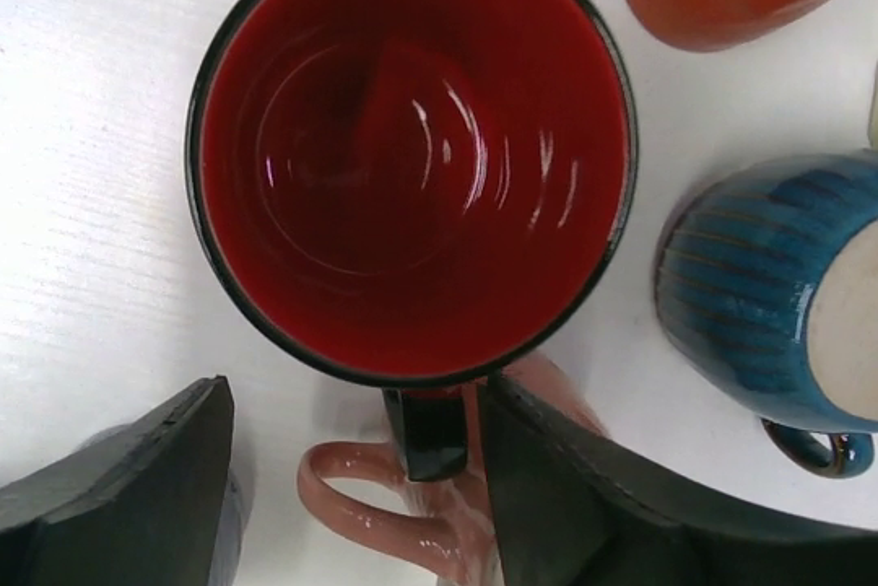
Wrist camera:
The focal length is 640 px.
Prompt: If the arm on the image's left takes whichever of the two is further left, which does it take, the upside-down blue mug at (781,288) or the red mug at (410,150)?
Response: the red mug

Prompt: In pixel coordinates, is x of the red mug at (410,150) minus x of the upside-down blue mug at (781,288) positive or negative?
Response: negative

